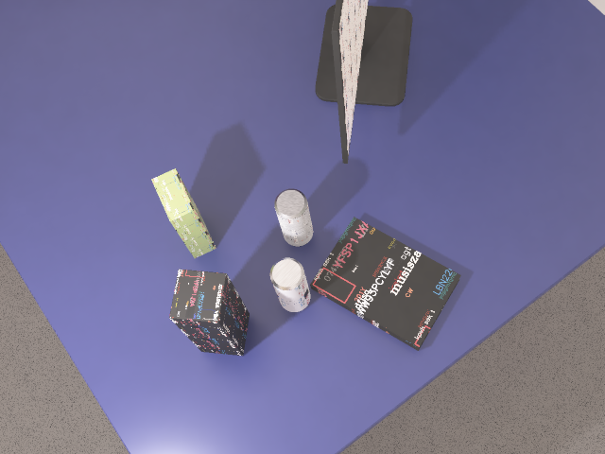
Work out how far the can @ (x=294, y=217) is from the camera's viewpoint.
4.0ft.
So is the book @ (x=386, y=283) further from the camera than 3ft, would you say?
Yes.
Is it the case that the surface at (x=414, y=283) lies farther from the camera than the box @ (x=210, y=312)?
Yes.
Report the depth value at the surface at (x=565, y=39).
4.8ft.
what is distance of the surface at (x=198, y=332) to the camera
3.8ft.
